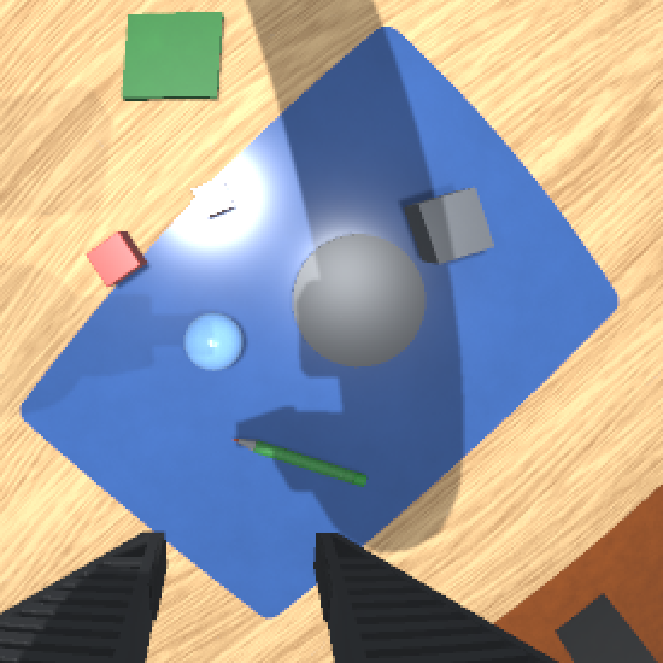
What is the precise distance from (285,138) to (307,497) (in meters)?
0.27

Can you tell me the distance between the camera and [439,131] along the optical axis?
0.40 m

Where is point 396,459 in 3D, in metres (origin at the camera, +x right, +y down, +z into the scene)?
(0.051, 0.097, 0.434)

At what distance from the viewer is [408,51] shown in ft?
1.27

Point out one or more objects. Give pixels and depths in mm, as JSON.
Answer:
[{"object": "block", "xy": [213, 198], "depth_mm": 368}, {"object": "ball", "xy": [213, 341], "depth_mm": 364}, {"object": "pen", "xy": [304, 461], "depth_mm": 416}, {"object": "coaster", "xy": [358, 300], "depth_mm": 407}, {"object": "tile", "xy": [172, 56], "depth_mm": 359}]

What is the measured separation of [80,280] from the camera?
0.39 m

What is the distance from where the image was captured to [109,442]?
40.6 centimetres

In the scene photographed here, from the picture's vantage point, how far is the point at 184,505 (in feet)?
1.38

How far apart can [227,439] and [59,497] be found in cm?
14.9

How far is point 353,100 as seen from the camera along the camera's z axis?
0.39 metres

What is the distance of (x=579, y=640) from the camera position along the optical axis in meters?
1.51

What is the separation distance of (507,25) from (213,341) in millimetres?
327

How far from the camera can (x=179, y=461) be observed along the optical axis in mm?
414

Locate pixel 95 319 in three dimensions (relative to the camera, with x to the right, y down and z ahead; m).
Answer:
(-0.169, -0.013, 0.390)

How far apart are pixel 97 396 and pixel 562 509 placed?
1.312 feet
